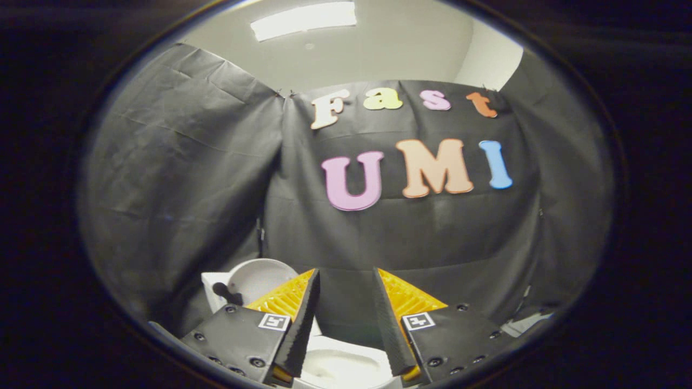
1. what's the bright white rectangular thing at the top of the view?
It's a ceiling light.
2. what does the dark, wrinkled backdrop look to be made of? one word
Fabric
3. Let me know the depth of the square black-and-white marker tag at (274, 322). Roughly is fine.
56 millimeters
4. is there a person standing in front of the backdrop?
No, nobody's there.
